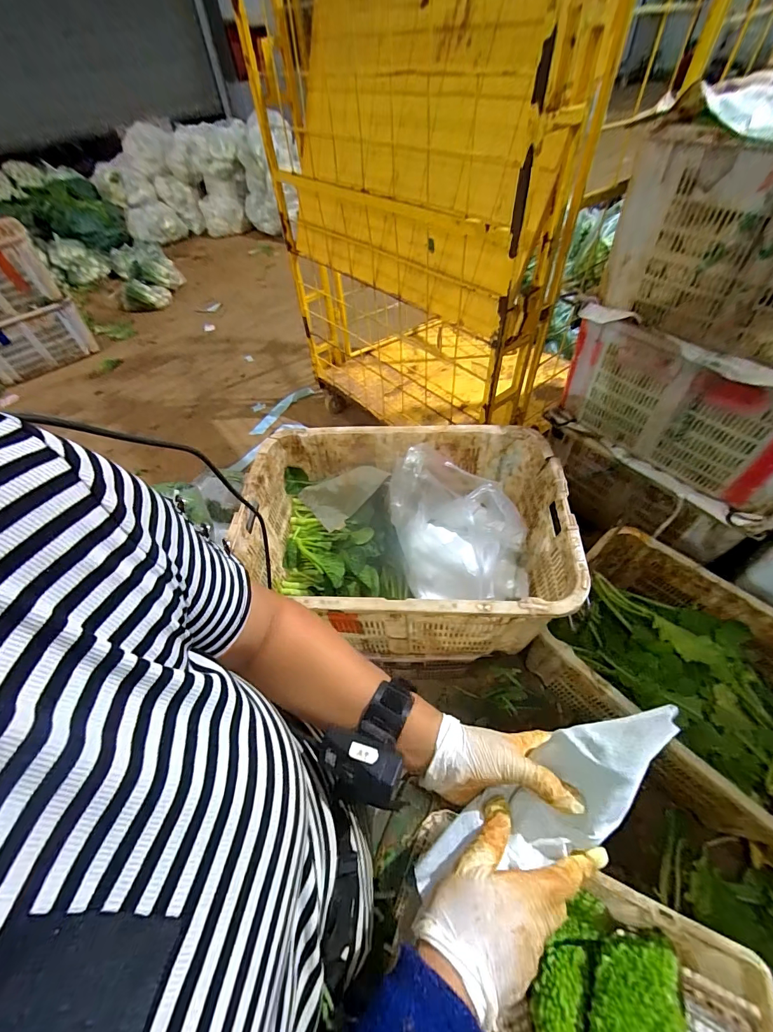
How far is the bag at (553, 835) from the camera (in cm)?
30.7
